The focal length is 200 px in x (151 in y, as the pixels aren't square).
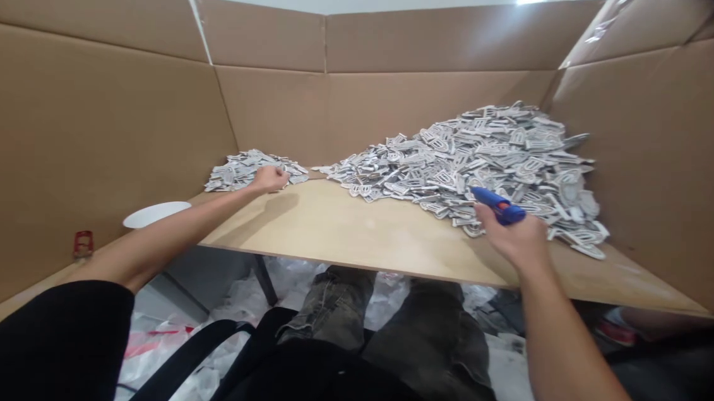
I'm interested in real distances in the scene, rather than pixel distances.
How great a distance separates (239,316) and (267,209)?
2.317 ft

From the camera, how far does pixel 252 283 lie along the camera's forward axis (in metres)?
0.908

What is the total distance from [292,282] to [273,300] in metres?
0.140

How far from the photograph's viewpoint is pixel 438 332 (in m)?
0.456

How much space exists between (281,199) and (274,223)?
13.8 cm

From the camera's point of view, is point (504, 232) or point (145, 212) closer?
point (504, 232)

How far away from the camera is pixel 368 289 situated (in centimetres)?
49.9

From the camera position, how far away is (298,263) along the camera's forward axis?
1.039 m

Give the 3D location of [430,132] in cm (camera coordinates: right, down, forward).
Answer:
(24.2, -30.8, 70.5)

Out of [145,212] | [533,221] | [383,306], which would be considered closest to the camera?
[533,221]

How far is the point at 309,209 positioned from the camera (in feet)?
1.752

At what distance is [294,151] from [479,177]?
2.146 feet

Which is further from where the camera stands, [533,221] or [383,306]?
[383,306]

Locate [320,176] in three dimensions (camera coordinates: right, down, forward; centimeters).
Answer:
(-14.8, -12.5, 75.8)

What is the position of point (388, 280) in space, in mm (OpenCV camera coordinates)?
(136, 499, 983)

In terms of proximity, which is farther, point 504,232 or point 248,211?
point 248,211

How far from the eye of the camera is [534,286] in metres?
0.311

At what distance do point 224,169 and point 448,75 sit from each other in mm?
854

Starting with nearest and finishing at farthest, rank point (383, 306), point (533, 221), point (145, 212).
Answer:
point (533, 221) < point (145, 212) < point (383, 306)

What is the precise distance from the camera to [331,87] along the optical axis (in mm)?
691

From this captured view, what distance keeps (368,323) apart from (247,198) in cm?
83.1

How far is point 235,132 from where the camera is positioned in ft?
2.255

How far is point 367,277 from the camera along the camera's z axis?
1.658 feet
